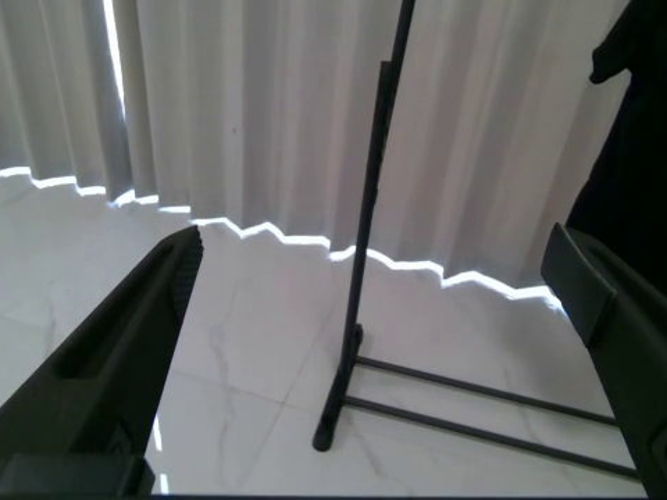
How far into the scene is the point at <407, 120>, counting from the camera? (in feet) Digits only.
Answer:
4.6
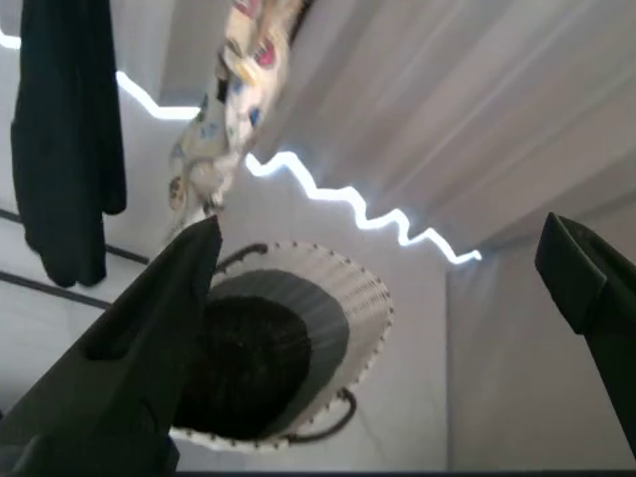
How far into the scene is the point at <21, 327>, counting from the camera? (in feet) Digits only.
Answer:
3.4
